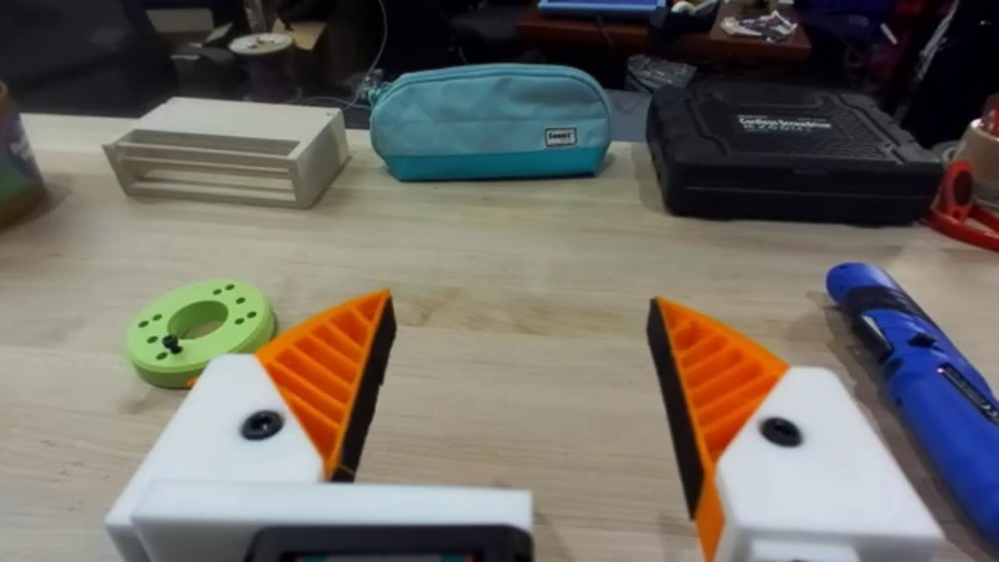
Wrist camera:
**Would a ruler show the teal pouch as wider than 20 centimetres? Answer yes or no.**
no

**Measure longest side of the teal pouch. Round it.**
around 24 centimetres

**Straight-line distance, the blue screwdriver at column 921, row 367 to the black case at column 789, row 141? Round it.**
Close to 24 centimetres.

